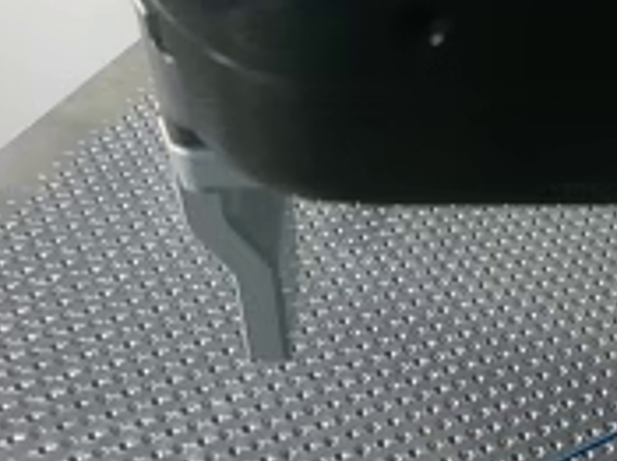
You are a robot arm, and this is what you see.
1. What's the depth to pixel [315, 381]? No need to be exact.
27 inches
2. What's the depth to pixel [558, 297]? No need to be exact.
30 inches
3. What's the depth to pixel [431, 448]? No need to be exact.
25 inches
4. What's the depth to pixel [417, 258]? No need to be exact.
31 inches
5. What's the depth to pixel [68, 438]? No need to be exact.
25 inches
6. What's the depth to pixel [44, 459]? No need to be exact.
24 inches
